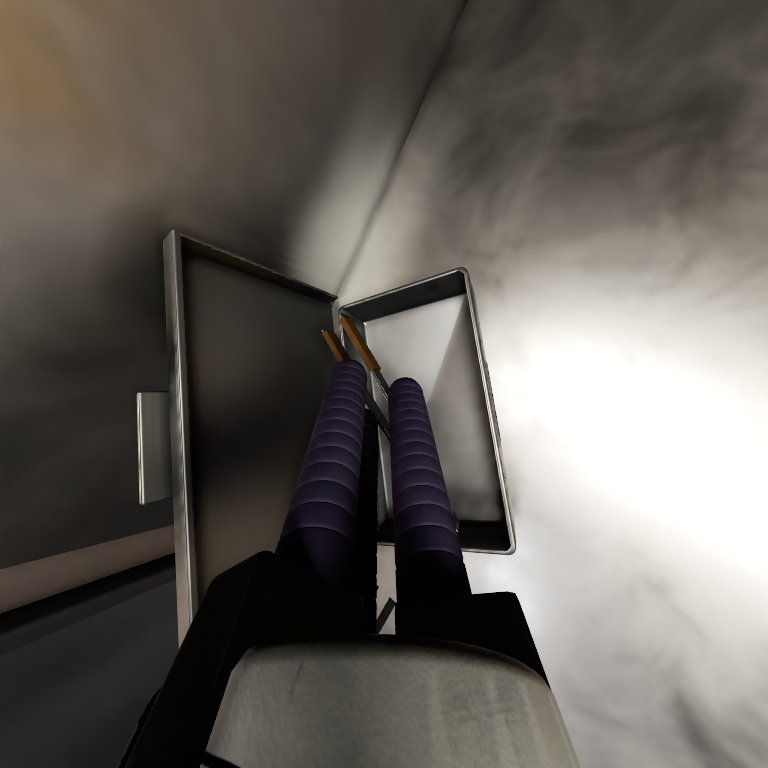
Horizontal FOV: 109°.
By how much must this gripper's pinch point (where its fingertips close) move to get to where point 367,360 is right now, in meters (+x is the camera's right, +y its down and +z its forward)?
(-0.002, -0.015, -0.002)

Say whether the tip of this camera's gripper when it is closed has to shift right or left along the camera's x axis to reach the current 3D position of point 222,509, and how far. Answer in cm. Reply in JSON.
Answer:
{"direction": "left", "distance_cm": 6.1}

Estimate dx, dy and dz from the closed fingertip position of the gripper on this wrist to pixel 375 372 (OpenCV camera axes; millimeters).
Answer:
(2, -9, -2)

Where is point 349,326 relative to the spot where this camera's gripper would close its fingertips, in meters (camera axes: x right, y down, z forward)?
(-0.012, -0.033, 0.001)

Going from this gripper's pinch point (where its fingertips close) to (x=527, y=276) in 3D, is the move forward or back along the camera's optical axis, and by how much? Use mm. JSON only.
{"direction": "forward", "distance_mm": 37}

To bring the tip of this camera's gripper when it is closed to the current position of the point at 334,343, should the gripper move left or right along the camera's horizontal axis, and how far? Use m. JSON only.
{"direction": "left", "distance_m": 0.020}

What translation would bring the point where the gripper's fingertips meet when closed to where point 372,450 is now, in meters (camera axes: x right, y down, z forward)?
(0.001, 0.025, -0.023)

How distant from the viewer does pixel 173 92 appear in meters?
0.107

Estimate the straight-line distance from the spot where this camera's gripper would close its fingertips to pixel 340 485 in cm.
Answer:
7.6

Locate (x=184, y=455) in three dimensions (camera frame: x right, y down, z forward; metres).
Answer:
(-0.071, 0.025, 0.098)

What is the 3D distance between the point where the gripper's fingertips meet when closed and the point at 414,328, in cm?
8.2

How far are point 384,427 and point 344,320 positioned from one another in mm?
59

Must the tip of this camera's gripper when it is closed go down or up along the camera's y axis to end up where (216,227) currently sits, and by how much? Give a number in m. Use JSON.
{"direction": "up", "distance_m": 0.083}

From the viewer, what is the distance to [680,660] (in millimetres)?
139

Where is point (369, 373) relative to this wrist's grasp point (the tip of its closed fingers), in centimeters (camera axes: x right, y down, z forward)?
(-0.6, -1.1, 7.5)

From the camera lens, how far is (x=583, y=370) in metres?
0.163

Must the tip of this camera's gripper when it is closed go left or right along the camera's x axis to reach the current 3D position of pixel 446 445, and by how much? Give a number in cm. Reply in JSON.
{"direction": "right", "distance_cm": 4.9}

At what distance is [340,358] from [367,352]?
0.015 m

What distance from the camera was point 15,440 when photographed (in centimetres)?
11.6
